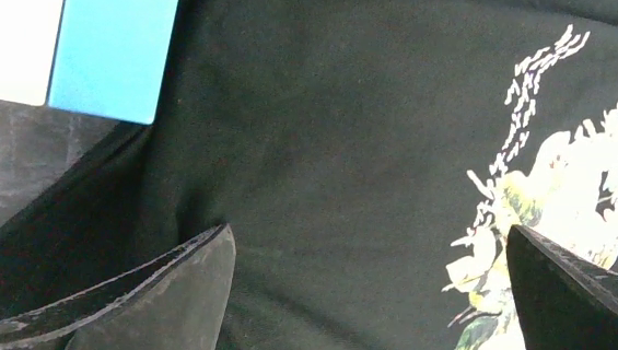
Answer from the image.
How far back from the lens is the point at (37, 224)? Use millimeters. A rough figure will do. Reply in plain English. 127 millimeters.
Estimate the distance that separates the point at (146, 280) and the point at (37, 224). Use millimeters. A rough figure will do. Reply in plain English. About 41 millimeters apart.
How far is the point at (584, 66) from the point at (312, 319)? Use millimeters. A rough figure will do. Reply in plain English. About 197 millimeters, straight-line.
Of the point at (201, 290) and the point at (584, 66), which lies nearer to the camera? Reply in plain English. The point at (201, 290), it seems.
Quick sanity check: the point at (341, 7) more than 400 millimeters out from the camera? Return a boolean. False
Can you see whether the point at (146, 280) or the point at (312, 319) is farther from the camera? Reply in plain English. That would be the point at (312, 319).
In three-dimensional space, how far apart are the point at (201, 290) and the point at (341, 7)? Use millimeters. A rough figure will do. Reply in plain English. 96 millimeters
